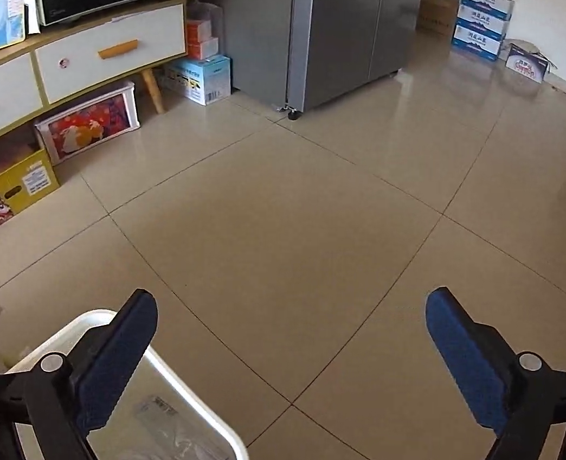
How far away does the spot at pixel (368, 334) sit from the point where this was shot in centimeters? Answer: 56.9 centimeters.
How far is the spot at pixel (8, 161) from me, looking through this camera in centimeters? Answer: The spot at pixel (8, 161) sits about 71.5 centimeters away.
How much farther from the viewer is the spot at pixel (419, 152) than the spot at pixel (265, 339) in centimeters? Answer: 40.8 centimeters.
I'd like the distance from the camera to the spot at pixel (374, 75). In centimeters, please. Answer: 124.0 centimeters.
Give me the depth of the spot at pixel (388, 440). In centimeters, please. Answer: Its depth is about 43.7 centimeters.
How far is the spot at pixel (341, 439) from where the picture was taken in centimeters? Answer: I'd say 44.3 centimeters.
